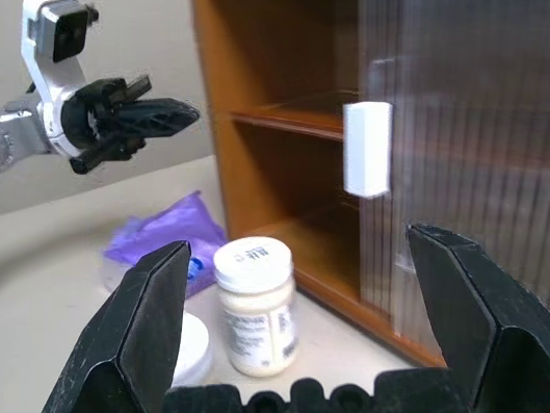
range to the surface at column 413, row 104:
0.248m
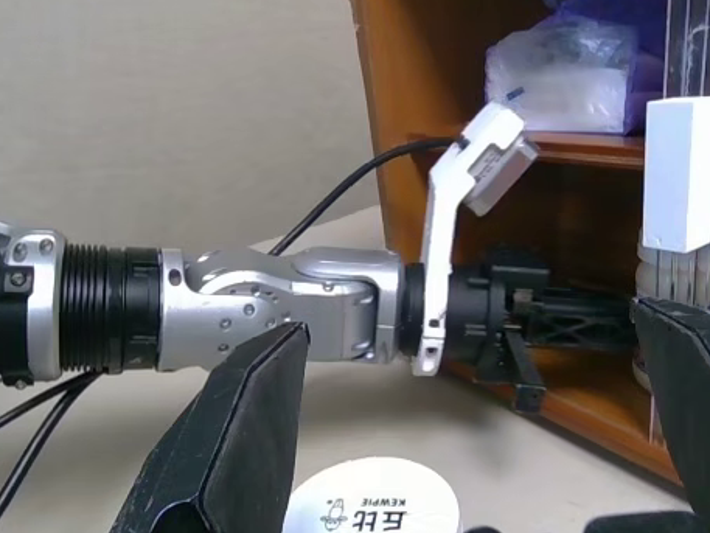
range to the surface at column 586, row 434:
0.302m
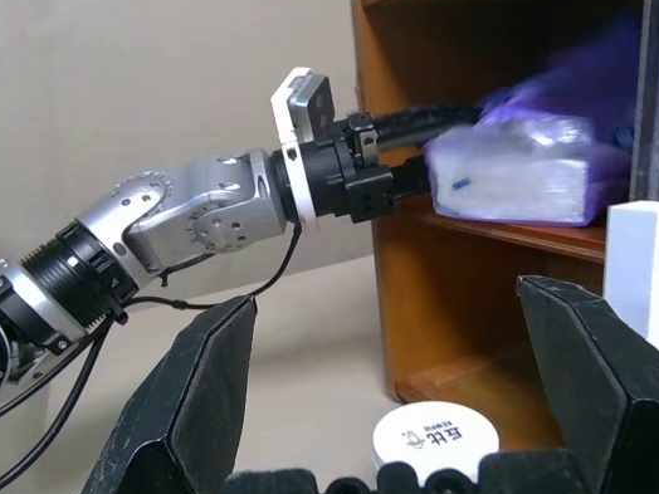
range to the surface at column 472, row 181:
0.287m
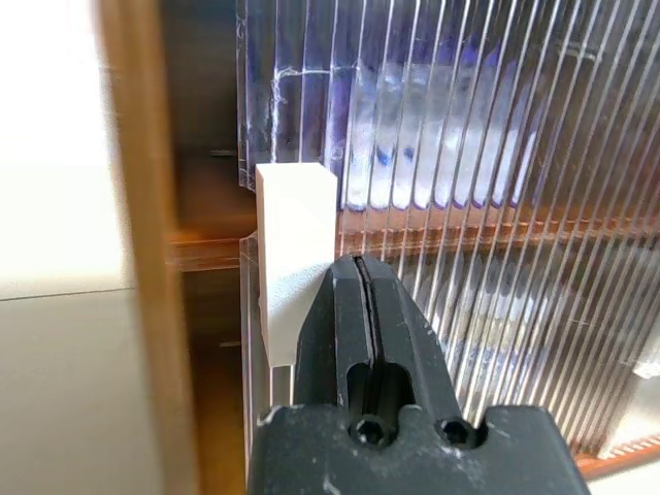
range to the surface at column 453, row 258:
0.160m
